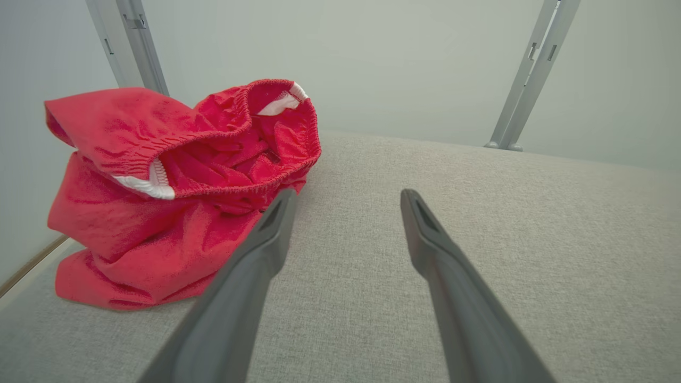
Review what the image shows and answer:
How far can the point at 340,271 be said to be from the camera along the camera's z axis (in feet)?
0.729

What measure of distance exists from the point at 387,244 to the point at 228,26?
0.701m

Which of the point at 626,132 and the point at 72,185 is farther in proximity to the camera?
the point at 626,132

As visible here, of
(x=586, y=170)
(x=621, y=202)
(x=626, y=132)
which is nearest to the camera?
(x=621, y=202)

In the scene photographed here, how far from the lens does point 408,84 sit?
681mm

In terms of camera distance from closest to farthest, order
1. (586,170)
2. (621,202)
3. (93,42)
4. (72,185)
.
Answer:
(72,185), (621,202), (586,170), (93,42)

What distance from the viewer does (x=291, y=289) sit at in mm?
209

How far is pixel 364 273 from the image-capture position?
8.70 inches

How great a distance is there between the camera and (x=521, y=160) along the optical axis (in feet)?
1.322

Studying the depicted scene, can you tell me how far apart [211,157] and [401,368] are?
214mm

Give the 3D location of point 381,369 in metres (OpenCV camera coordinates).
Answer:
(0.027, 0.124, 0.169)

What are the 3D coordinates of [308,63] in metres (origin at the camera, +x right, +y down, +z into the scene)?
(-0.087, -0.317, 0.685)

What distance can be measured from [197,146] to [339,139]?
0.840 feet

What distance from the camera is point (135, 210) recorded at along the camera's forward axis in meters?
0.174

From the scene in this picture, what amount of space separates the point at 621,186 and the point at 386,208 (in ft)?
1.160

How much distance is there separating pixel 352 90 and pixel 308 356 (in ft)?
2.152

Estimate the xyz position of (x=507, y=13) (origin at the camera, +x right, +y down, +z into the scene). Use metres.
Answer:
(0.374, -0.381, 0.564)

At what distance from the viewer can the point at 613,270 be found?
8.93 inches

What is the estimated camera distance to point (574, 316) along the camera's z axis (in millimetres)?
194

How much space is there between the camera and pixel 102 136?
0.150 m

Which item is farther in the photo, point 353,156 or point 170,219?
point 353,156

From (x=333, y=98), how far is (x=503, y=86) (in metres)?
0.442

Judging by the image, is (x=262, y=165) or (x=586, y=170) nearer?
(x=262, y=165)
